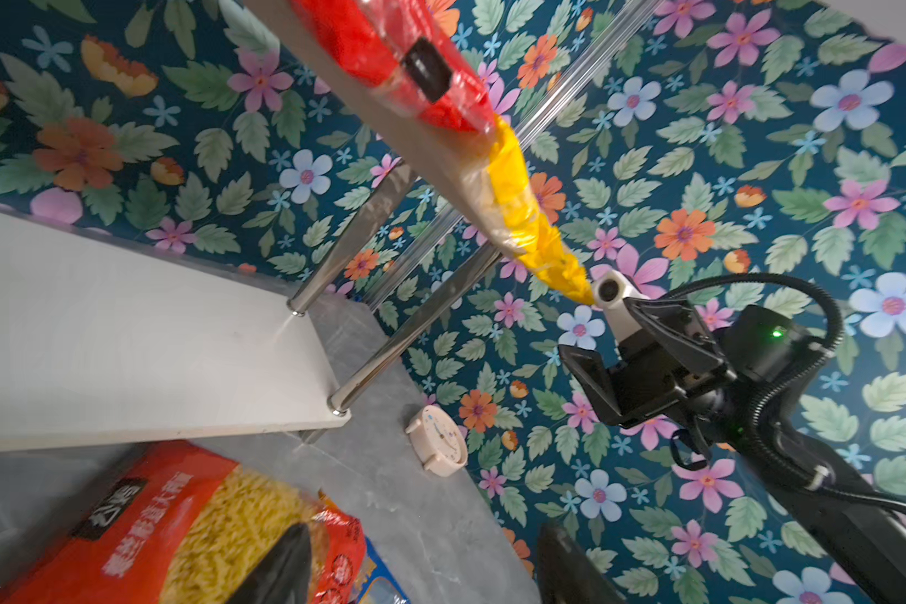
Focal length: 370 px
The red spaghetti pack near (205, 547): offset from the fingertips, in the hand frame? 16.0 centimetres left, 16.2 centimetres down and 11.4 centimetres forward in the gripper frame.
